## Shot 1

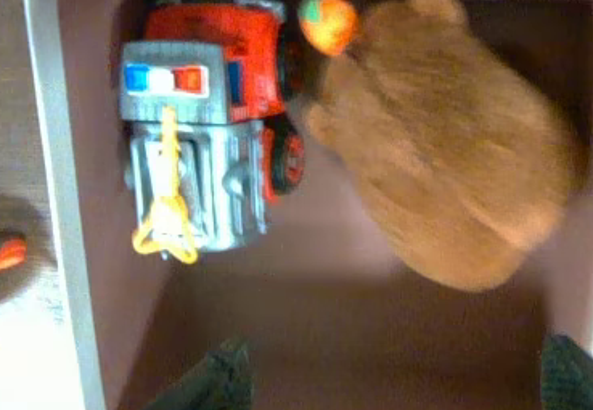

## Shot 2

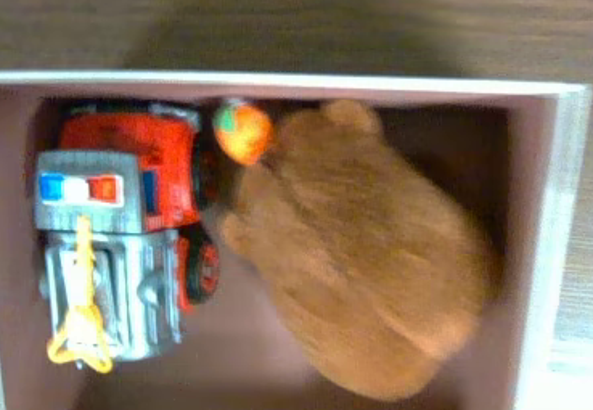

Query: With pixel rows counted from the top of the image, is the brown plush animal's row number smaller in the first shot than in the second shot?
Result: yes
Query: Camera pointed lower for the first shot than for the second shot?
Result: yes
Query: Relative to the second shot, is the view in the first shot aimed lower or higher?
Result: lower
